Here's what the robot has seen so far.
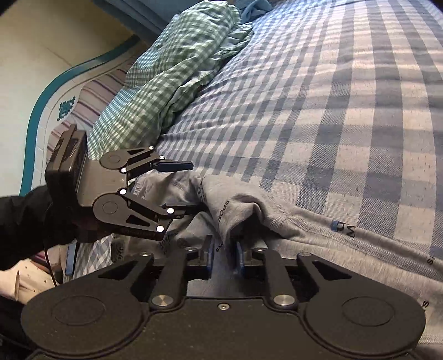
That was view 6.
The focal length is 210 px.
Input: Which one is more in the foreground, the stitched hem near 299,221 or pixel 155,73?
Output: the stitched hem near 299,221
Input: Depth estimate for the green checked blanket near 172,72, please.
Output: 44.1 cm
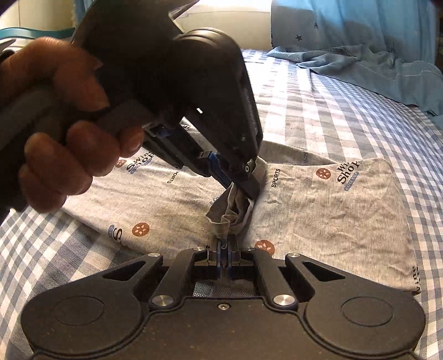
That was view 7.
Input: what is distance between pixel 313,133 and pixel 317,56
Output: 64.6 cm
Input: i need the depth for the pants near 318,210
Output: 17.8 cm
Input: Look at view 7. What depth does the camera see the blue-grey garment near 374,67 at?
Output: 61.3 cm
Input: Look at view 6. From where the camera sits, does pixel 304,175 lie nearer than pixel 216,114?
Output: yes
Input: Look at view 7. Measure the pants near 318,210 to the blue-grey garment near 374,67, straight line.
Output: 92.7 cm
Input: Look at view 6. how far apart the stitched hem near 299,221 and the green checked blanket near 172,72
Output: 47.1 cm
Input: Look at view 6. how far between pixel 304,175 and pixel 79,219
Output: 25.1 cm
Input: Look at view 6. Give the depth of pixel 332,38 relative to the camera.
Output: 25.5 cm
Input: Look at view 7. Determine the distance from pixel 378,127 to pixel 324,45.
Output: 79.6 cm
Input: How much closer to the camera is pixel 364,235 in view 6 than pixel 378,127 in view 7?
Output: 20.9 cm
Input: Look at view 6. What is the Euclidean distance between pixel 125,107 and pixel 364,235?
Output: 60.4 cm
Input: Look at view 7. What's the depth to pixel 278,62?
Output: 68.4 cm
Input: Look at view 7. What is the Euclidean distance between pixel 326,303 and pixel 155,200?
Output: 18.7 cm
